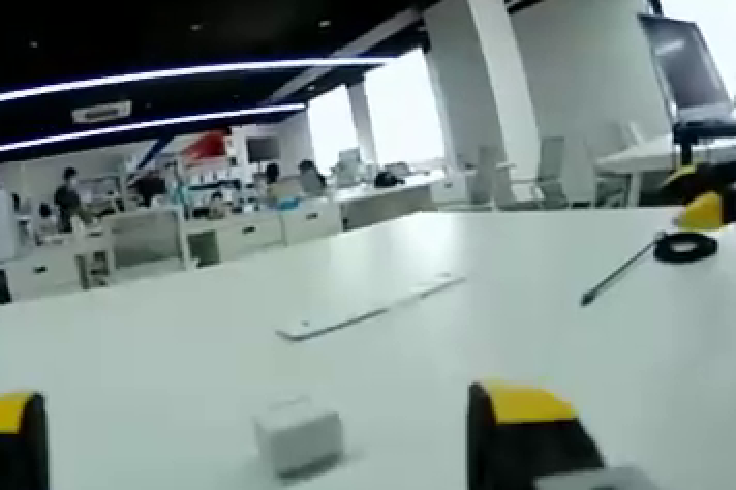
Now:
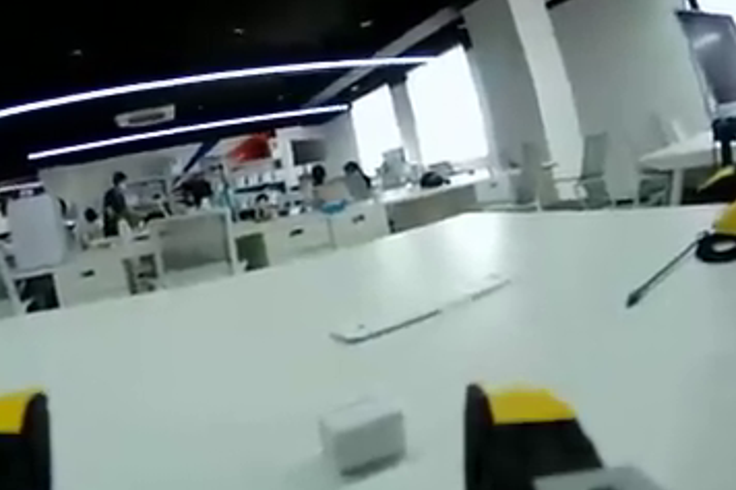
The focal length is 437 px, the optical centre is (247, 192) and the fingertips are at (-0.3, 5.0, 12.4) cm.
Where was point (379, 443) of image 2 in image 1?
[316, 444]
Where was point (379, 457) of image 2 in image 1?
[317, 459]
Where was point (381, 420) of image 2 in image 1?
[317, 420]
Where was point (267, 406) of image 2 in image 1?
[207, 404]
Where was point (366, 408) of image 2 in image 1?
[302, 408]
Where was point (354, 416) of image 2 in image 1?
[290, 416]
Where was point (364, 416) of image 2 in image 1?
[301, 416]
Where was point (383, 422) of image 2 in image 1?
[320, 423]
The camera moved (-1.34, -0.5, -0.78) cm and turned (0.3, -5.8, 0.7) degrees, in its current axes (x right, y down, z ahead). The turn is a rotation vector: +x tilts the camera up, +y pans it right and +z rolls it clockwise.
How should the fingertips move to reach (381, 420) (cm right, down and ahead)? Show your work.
In image 1: (317, 420)
Lens distortion: too large to triangulate
Depth by eye ≈ 22.9 cm
Right of the camera ≈ 8.1 cm
Down from the camera ≈ 13.8 cm
From the fingertips = (right, down, depth) − fingertips = (8.1, 13.8, 22.9) − (-0.3, 5.0, 12.4) = (8.4, 8.8, 10.5) cm
Would closing now pinch that exact spot? no
